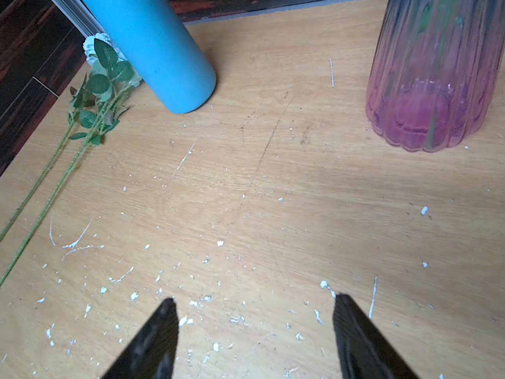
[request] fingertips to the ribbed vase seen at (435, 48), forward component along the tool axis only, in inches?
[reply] About 5.8 inches
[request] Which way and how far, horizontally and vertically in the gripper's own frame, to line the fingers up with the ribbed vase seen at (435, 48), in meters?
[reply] 0.135 meters to the right, 0.069 meters up
